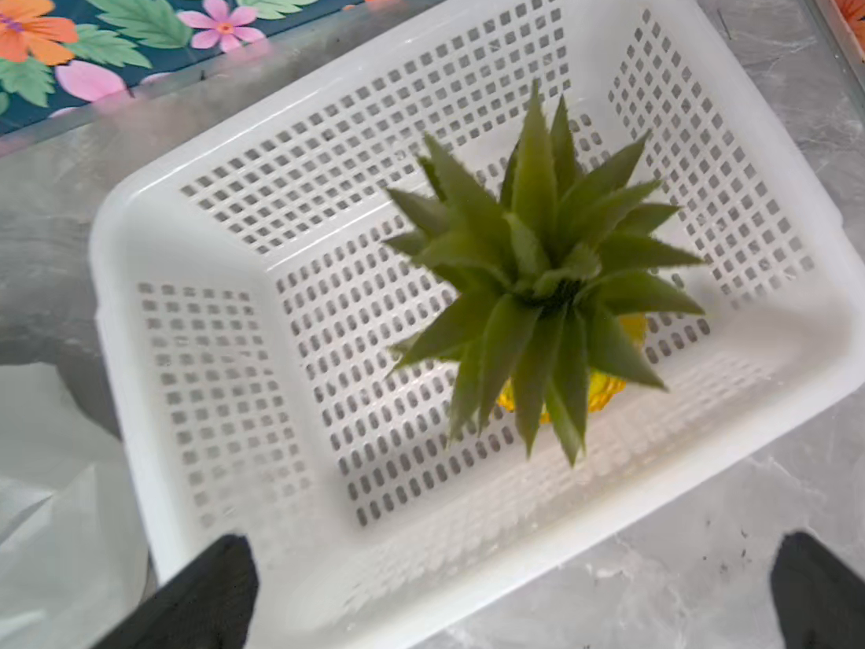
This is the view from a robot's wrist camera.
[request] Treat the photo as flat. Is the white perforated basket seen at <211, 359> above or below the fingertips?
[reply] above
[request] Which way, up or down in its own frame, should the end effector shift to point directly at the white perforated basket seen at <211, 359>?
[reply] down
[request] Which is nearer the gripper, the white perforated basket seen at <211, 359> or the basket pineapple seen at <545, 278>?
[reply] basket pineapple
